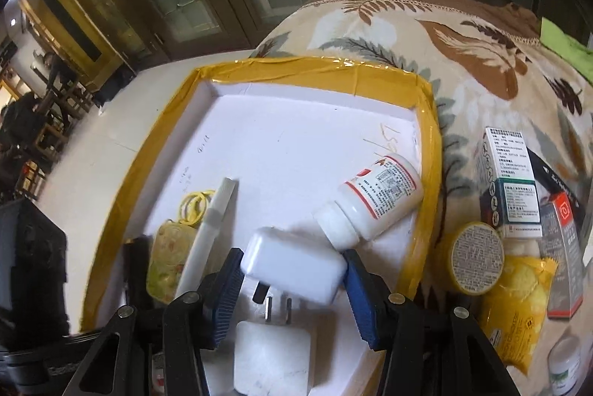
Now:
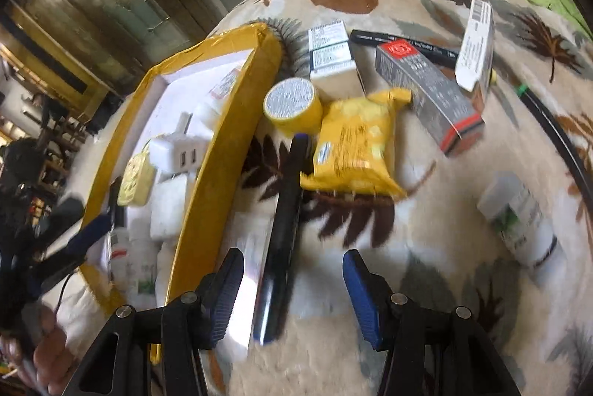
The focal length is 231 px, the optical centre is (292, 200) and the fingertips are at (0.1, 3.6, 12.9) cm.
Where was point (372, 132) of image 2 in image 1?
[536, 329]
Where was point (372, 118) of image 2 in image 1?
[538, 311]
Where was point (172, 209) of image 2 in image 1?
[283, 373]
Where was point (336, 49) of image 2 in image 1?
[526, 192]
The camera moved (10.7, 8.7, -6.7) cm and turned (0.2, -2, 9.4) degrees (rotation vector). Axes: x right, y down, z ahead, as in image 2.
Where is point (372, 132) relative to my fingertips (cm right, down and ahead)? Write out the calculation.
Same point in image 1: (536, 329)
Lens distortion: too large to triangulate
Depth by eye ≈ 11.7 cm
Right of the camera ≈ 4.4 cm
Down from the camera ≈ -3.7 cm
From the fingertips = (right, down, depth) − fingertips = (4.4, -3.7, 11.7) − (0.1, 3.6, 12.9) = (4.3, -7.3, -1.2) cm
Between the fingers? no
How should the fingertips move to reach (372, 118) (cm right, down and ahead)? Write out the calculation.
Same point in image 1: (538, 311)
Lens distortion: too large to triangulate
Depth by eye ≈ 12.2 cm
Right of the camera ≈ 4.6 cm
Down from the camera ≈ -4.7 cm
From the fingertips = (right, down, depth) − fingertips = (4.6, -4.7, 12.2) − (0.1, 3.6, 12.9) = (4.5, -8.3, -0.7) cm
Between the fingers? no
